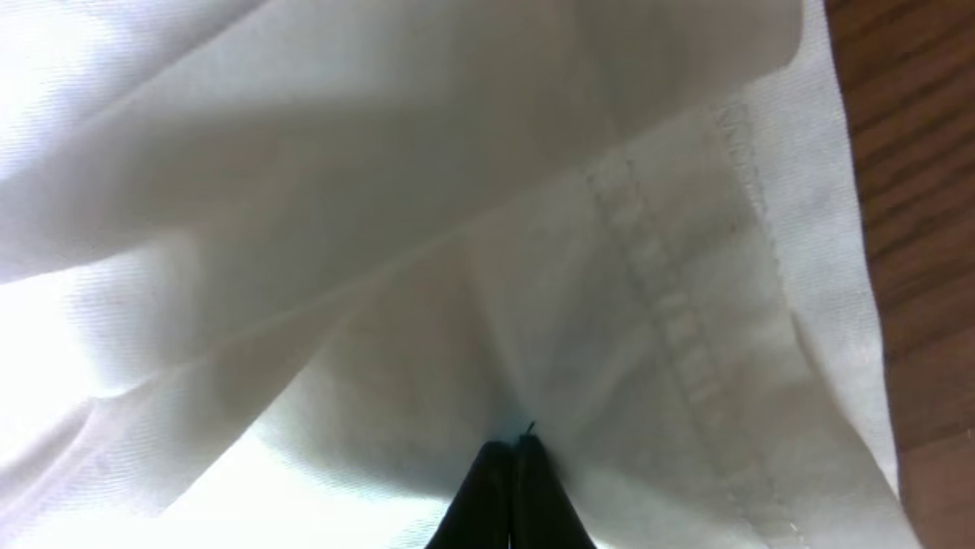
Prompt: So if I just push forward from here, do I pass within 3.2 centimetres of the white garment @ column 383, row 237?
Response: No

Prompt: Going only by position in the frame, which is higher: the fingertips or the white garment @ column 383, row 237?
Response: The white garment @ column 383, row 237

